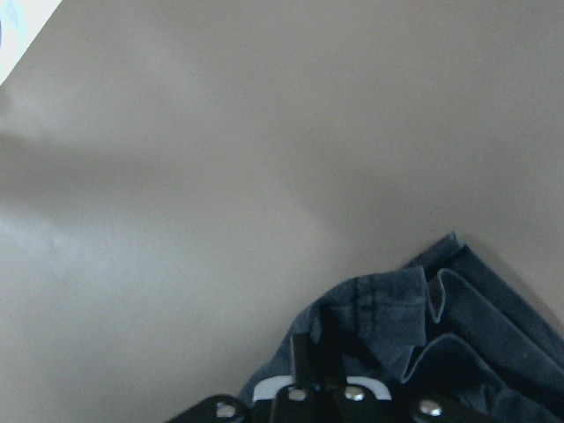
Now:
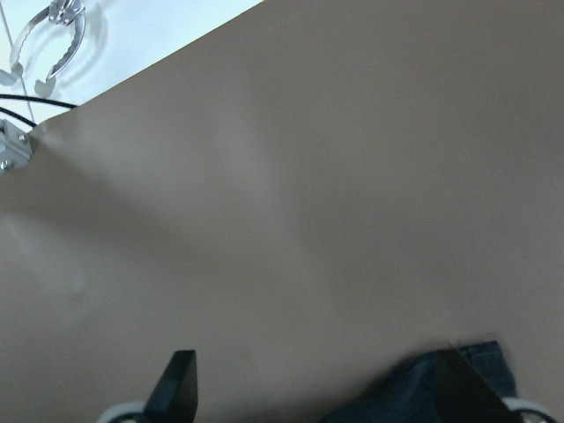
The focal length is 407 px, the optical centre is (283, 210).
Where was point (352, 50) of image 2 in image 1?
out of view
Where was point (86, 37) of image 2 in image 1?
out of view
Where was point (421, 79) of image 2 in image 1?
out of view
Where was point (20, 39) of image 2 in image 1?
out of view
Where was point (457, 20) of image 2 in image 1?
out of view
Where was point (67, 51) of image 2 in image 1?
out of view
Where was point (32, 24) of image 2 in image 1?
out of view
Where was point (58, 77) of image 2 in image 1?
out of view
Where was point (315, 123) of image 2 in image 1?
out of view
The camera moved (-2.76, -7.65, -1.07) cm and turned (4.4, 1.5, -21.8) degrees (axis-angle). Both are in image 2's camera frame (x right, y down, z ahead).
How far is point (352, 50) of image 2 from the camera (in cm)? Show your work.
Match in image 1: out of view, so can't triangulate
Depth ≈ 34.2 cm
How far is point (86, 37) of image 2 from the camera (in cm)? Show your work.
Match in image 1: out of view, so can't triangulate
Depth ≈ 49.1 cm
